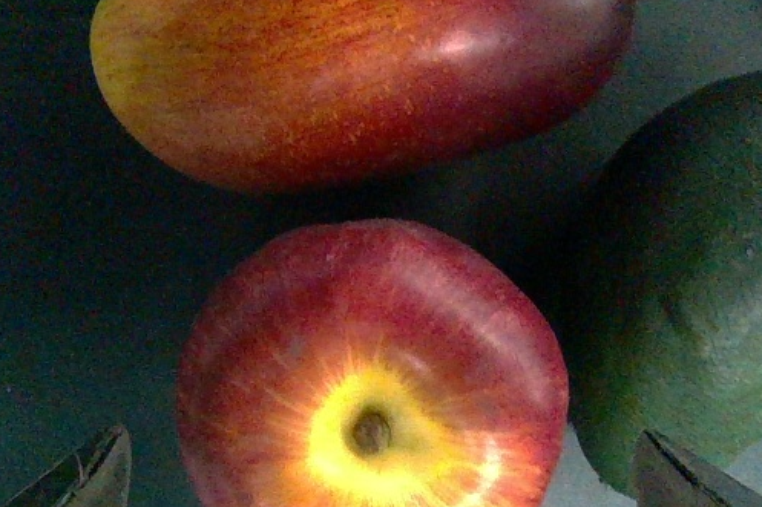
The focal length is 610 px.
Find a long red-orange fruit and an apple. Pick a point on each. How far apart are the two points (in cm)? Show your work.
Long red-orange fruit: at (359, 54), depth ≈ 11.0 cm
Apple: at (373, 411), depth ≈ 9.9 cm
Offset in the image plane ≈ 6.3 cm
Depth offset = 11.0 - 9.9 = 1.1 cm
Straight-line distance = √(offset in the image plane² + depth offset²) = √(6.3² + 1.1²) = 6.4 cm
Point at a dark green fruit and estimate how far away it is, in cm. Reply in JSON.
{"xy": [707, 276], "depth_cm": 11.1}
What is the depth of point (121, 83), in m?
0.128
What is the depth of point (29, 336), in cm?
17.3
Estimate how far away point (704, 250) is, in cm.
11.2
